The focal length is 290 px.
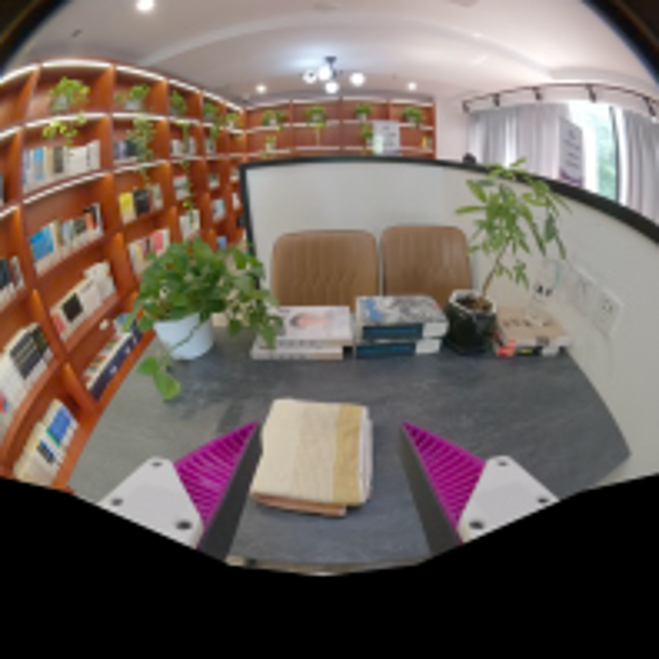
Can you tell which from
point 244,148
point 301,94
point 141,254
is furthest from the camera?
point 244,148

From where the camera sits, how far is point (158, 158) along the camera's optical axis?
1894 mm

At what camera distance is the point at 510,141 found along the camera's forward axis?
2.530 m

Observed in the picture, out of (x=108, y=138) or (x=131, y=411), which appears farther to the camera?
(x=108, y=138)

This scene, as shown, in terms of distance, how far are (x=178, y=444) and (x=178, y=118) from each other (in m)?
2.903

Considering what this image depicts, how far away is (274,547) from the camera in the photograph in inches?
12.58

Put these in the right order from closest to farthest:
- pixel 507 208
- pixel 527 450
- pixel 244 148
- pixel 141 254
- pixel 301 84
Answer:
pixel 527 450
pixel 507 208
pixel 141 254
pixel 301 84
pixel 244 148

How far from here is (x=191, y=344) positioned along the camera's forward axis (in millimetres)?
666

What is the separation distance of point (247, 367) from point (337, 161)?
127.8 centimetres

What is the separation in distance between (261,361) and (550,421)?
677mm

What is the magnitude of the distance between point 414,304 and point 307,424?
0.410 metres

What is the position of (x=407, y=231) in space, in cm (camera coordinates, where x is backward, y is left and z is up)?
(-115.3, -33.3, 41.1)

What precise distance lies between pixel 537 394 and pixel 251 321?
0.694m

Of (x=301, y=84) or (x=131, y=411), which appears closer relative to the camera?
(x=131, y=411)

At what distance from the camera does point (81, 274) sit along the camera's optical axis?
4.593 ft

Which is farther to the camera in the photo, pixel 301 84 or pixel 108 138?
pixel 301 84

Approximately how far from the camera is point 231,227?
12.924 ft

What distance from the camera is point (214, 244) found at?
3.407m

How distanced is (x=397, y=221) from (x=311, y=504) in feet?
5.124

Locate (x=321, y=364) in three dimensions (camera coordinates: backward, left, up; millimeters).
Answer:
(-665, 19, -80)

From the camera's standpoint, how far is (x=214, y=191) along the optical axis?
11.349 ft

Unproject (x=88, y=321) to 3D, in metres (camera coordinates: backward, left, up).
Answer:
(-1.327, 1.488, 0.023)

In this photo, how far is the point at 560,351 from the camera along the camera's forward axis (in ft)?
2.057
